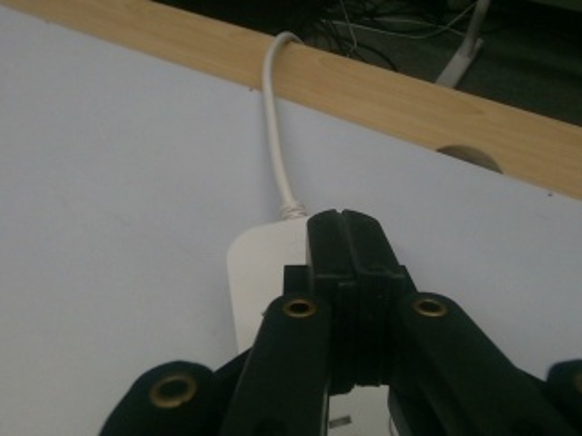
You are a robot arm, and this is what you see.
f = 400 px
Of point (55, 267) and point (299, 251), the one with the larger depth is point (55, 267).
Of point (544, 286) and point (295, 135), the one with the larger depth is point (295, 135).
Of point (366, 122) and point (179, 278), the one with the larger depth is point (366, 122).
In this image, the depth of point (488, 257) is roughly 19 centimeters.
The distance separating point (488, 257) and point (544, 286) is roughly 3 centimeters.
